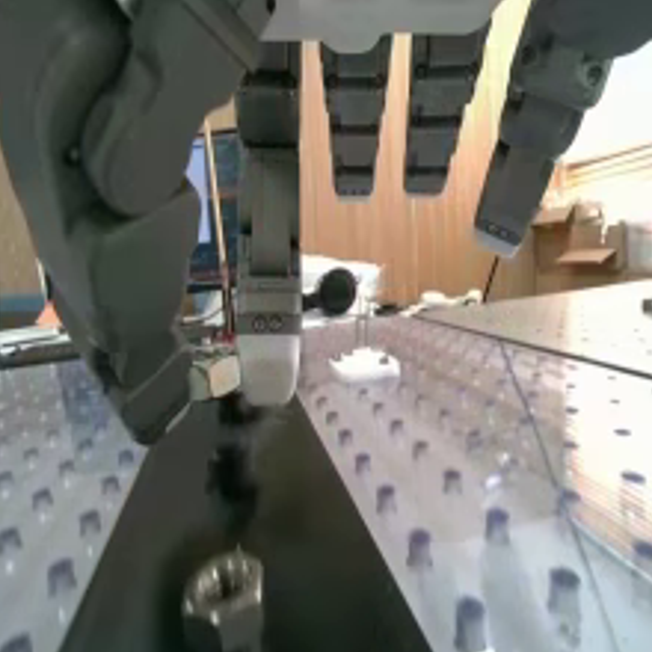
[INFO] more distant: the spot at (x=321, y=549) or the spot at (x=505, y=280): The spot at (x=505, y=280)
[INFO] farther item, the spot at (x=179, y=626) vs the spot at (x=214, y=475): The spot at (x=214, y=475)
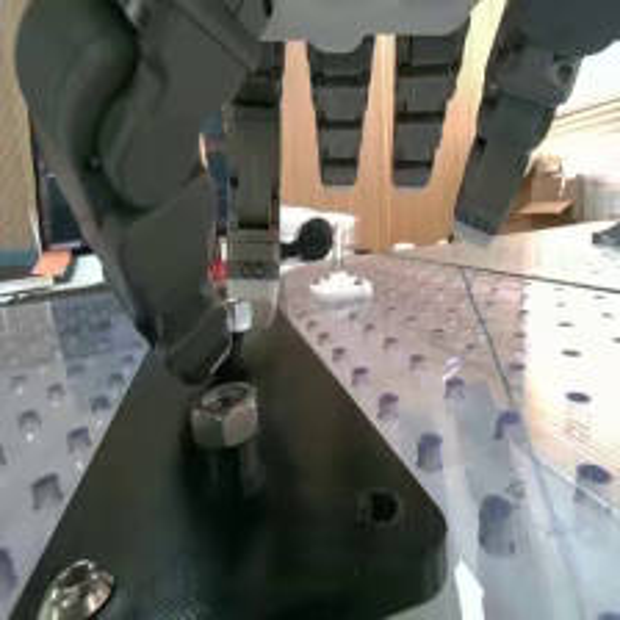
[INFO] more distant: the spot at (x=383, y=67) or the spot at (x=590, y=568): The spot at (x=383, y=67)
[INFO] farther item, the spot at (x=535, y=206) vs the spot at (x=305, y=466): The spot at (x=535, y=206)
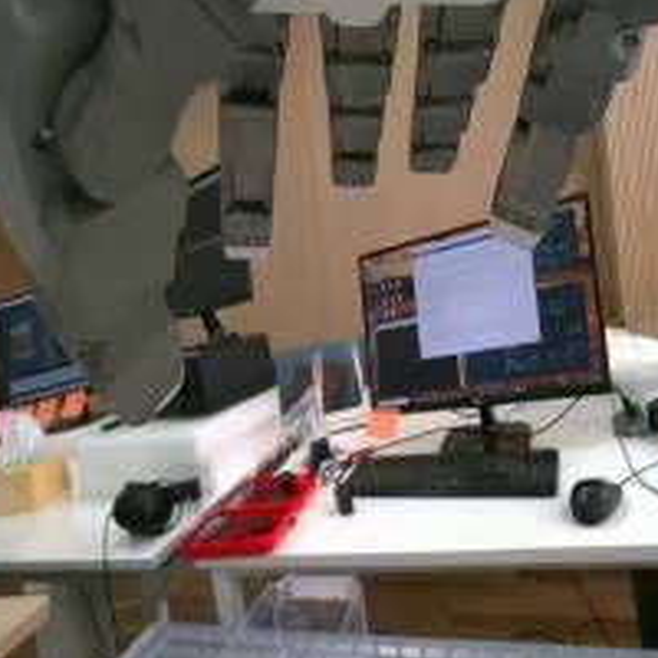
[INFO] more distant: the spot at (x=304, y=185) or the spot at (x=626, y=159): The spot at (x=304, y=185)
[INFO] farther item, the spot at (x=439, y=274) vs the spot at (x=67, y=600): The spot at (x=67, y=600)
